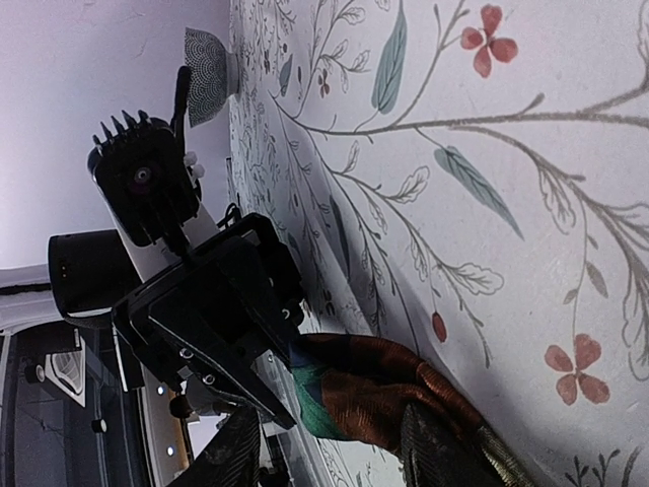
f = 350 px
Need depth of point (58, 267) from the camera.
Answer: 0.177 meters.
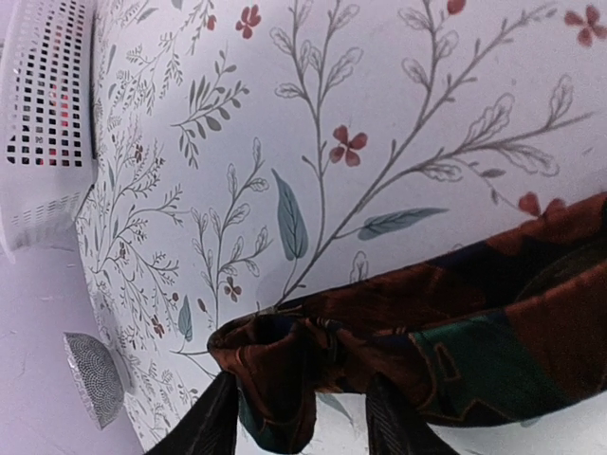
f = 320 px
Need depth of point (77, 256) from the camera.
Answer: 0.422 meters.
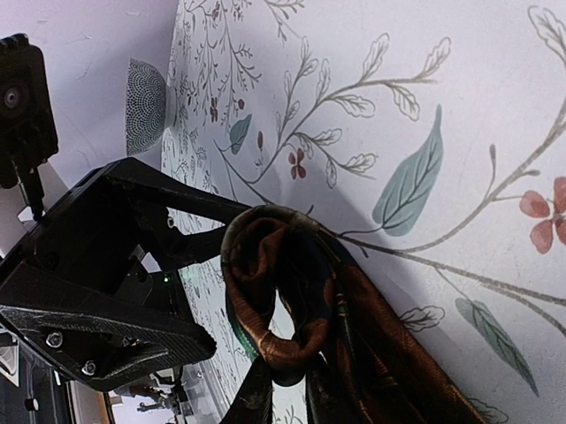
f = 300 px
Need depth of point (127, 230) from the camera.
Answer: 0.146 meters.
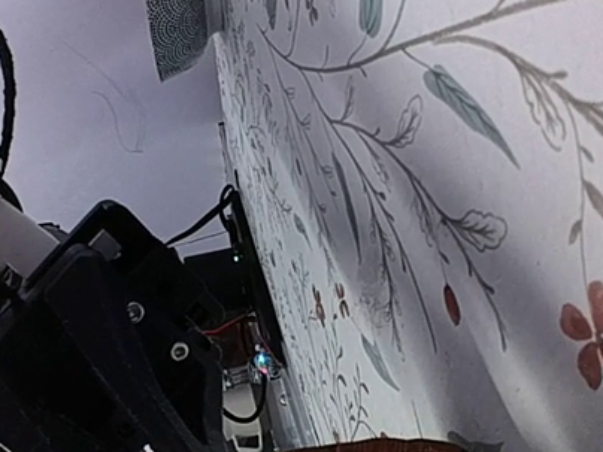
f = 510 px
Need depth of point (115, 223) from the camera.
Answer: 0.165 meters.
